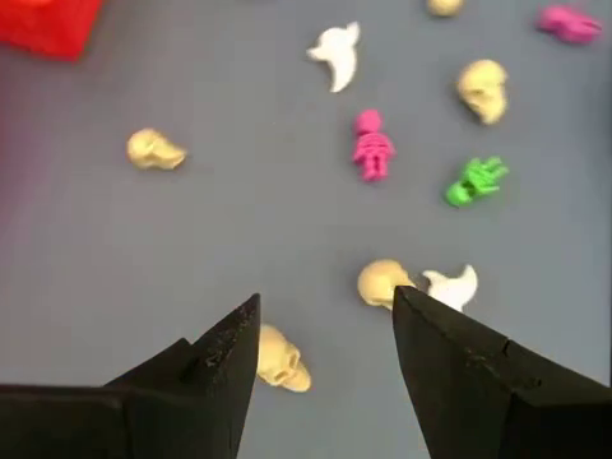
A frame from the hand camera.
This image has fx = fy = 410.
How far back from the lens is pixel (339, 56), in m? 0.215 meters
Which is closer to the camera if you compare pixel (365, 256) and pixel (585, 130)? pixel (365, 256)
Find the depth of pixel (27, 148). Report lengths in m. 0.177 meters
Find out if pixel (121, 320) is farther than 0.2 meters from the camera no
Camera-to-pixel (459, 291) range, in m? 0.201 meters
